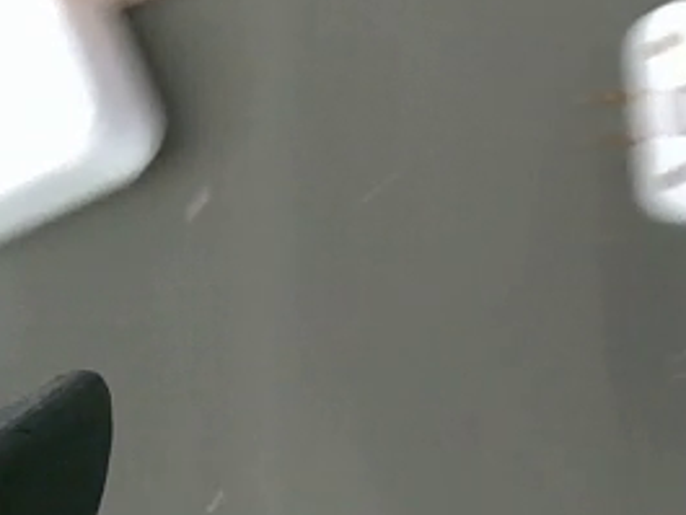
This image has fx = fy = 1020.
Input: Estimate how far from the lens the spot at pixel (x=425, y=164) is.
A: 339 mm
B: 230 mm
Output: A: 339 mm
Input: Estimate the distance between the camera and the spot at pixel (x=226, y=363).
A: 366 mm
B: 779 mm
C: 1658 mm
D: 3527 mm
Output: A: 366 mm
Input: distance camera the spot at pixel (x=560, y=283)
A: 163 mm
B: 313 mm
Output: B: 313 mm
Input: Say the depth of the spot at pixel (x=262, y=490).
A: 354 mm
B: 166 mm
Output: A: 354 mm
